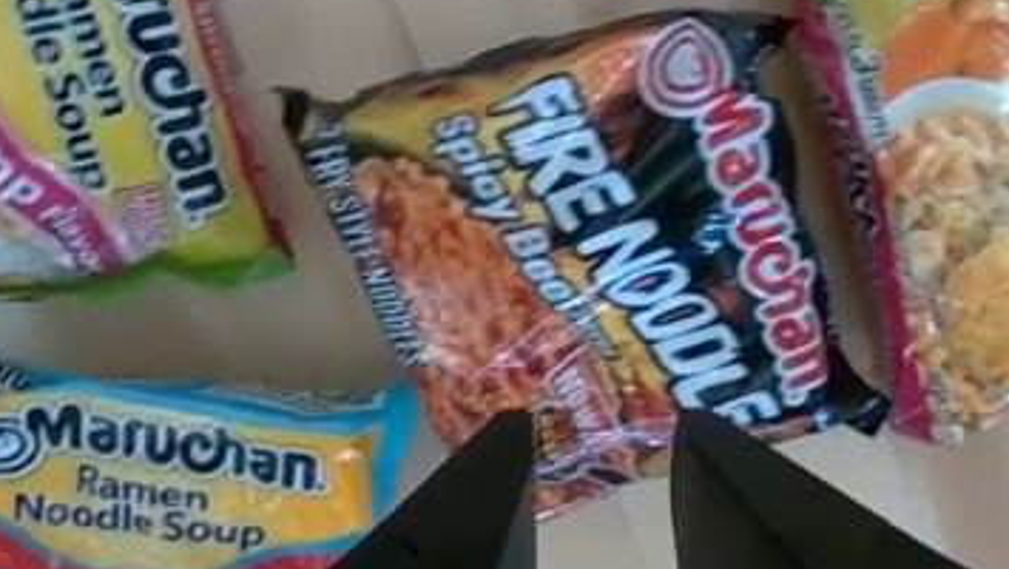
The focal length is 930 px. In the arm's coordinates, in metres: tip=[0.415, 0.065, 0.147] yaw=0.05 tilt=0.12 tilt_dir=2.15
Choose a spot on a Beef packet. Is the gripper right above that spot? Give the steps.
Beef packet: at (555, 177)
Spot straight below the gripper: (599, 262)
Error right in the picture ≈ -0.011 m
Error up in the picture ≈ 0.019 m
Picture right, in the arm's axes = (cos(yaw), sin(yaw)) = (cos(0.05), sin(0.05)) = (0.999, 0.050)
Picture up, in the arm's axes = (-sin(yaw), cos(yaw)) = (-0.050, 0.999)
Move = error right × picture right + error up × picture up = -0.011 × (0.999, 0.050) + 0.019 × (-0.050, 0.999) = (-0.012, 0.018) m
New position = tip + move = (0.415, 0.065) + (-0.012, 0.018) = (0.403, 0.083) m
Length of the move = √((-0.012)² + 0.018²) = 0.022 m
Lined up (within 0.02 m)? 0.022 ≥ 0.02, so no
